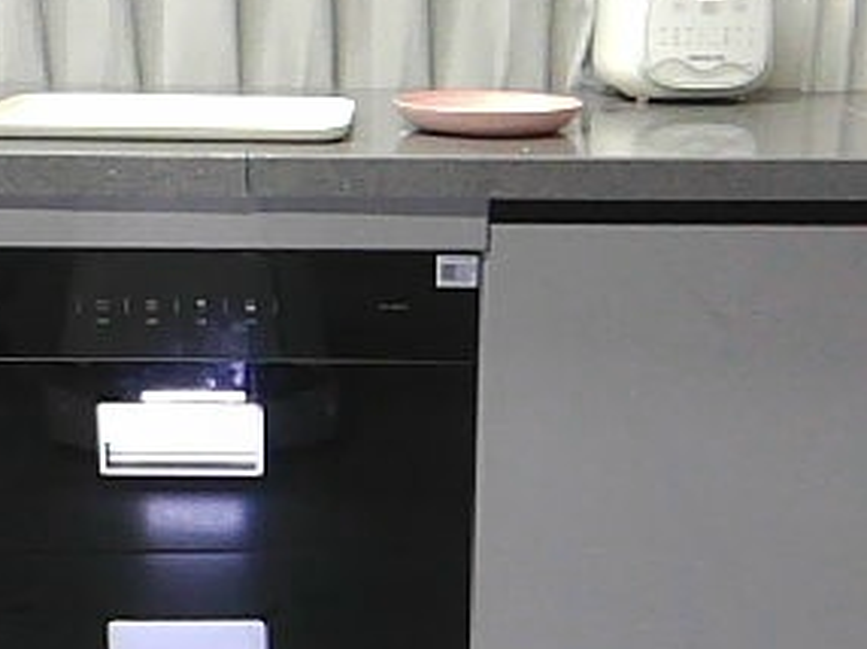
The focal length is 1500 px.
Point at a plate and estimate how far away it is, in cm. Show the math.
Position in the image: (438, 110)
Opposite edges: (404, 112), (577, 112)
Span in pixels = 577 - 404 = 173 px
Physical span ≈ 17.6 cm
Depth = focal length · physical span / span in pixels = 1500 · 17.6 / 173 = 152.6 cm
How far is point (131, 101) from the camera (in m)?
1.679
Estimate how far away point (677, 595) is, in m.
1.559
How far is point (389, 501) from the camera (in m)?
1.519
